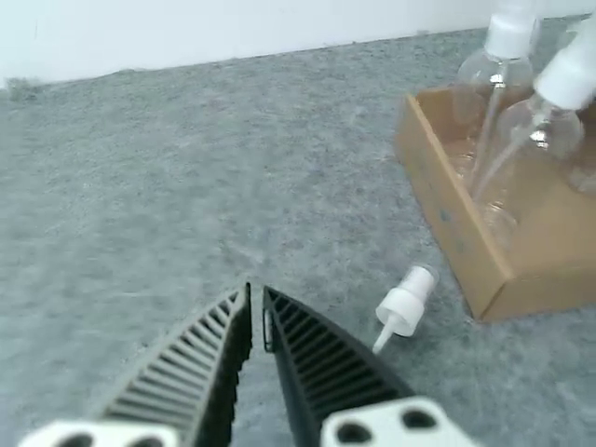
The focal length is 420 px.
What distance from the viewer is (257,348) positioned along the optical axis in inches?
9.28

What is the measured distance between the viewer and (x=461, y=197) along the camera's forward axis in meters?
0.237

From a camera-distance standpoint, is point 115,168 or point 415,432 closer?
point 415,432

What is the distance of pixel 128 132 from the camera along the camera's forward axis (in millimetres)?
350

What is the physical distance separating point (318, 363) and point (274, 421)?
142mm

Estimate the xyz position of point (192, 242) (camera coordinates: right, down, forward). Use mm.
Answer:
(-70, 10, 281)

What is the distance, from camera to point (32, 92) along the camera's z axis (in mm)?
404

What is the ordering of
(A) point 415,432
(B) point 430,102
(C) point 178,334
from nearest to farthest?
(A) point 415,432 → (C) point 178,334 → (B) point 430,102

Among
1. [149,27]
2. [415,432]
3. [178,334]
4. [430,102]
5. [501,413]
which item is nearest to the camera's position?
[415,432]

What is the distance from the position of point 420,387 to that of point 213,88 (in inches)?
11.47

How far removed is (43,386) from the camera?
0.771 ft

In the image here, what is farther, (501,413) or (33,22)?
(33,22)

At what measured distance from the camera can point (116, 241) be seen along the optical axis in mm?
286

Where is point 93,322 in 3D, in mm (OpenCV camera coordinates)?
(-123, 58, 255)

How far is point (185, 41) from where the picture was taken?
0.415 meters

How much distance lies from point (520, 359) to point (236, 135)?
248 millimetres

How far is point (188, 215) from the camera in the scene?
0.962 feet

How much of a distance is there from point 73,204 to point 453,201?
0.858ft

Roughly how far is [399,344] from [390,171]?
4.95 inches

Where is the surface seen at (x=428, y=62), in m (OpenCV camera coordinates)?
(0.115, -0.143, 0.368)

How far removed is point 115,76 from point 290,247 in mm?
255

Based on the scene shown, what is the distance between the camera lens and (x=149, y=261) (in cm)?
27.5
